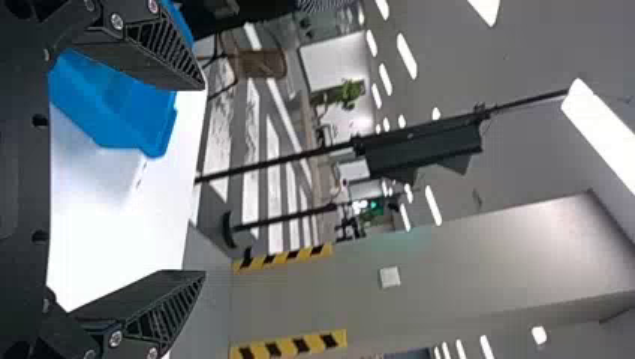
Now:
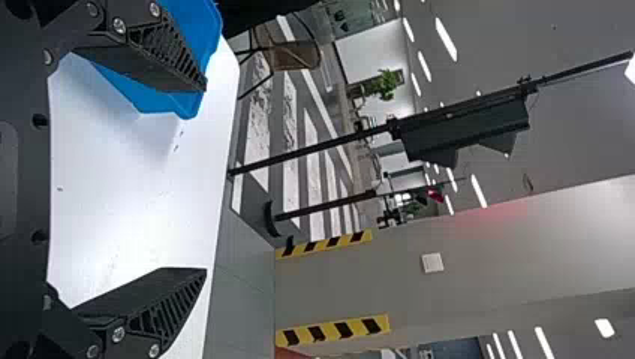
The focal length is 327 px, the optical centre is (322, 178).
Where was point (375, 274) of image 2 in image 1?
[334, 288]
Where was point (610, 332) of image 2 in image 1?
[543, 339]
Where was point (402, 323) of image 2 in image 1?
[359, 337]
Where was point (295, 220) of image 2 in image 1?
[254, 232]
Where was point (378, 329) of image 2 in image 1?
[335, 344]
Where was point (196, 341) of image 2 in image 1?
out of view
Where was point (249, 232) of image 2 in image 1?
[206, 244]
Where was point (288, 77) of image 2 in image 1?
[252, 83]
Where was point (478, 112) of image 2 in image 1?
[436, 135]
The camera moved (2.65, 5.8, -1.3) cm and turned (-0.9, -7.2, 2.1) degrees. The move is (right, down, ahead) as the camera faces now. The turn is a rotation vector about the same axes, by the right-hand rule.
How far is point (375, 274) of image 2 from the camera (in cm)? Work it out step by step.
Same point in image 1: (334, 288)
Lens distortion: small
Corrected for the turn = (334, 288) rotated by (0.9, 7.2, -2.1) degrees = (379, 282)
Shift in y = 282 − 274 = 8 px, too small to triangulate
Depth ≈ 226.7 cm
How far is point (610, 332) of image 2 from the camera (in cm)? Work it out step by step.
Same point in image 1: (543, 339)
Lens distortion: small
Corrected for the turn = (543, 339) rotated by (0.9, 7.2, -2.1) degrees = (613, 339)
Shift in y = 339 − 332 = 7 px, too small to triangulate
Depth ≈ 316.7 cm
